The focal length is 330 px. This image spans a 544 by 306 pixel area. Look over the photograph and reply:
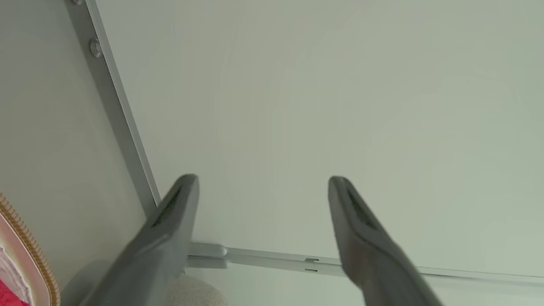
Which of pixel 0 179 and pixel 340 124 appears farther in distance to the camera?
pixel 340 124

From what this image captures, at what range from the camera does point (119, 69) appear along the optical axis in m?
0.638

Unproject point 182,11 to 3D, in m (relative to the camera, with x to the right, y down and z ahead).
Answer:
(-0.155, -0.247, 0.560)

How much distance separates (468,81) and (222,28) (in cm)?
43.1

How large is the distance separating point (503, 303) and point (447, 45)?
2.431ft

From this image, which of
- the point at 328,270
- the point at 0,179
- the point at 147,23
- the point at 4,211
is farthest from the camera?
the point at 328,270

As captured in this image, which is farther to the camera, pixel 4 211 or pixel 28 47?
pixel 28 47

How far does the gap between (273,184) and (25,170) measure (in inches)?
19.22

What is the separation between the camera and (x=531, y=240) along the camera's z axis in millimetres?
734

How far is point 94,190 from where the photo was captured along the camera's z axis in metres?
0.691

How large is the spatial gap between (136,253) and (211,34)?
1.842 ft

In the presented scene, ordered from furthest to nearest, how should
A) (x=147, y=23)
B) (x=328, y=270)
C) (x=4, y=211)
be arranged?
(x=328, y=270)
(x=147, y=23)
(x=4, y=211)

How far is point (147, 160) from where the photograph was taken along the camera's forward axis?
0.762 meters

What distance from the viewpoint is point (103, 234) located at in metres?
0.721

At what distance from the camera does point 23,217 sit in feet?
1.681

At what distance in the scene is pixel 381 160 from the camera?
67.8cm

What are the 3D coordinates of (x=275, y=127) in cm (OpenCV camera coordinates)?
(0.7, -5.2, 66.6)

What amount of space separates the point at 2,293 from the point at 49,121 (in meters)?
0.330

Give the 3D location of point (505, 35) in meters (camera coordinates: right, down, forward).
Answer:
(0.360, -0.181, 0.509)

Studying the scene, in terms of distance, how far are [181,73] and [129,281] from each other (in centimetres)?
60.8

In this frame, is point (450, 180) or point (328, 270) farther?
point (328, 270)

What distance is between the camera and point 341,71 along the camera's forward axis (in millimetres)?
585

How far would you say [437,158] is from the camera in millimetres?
653
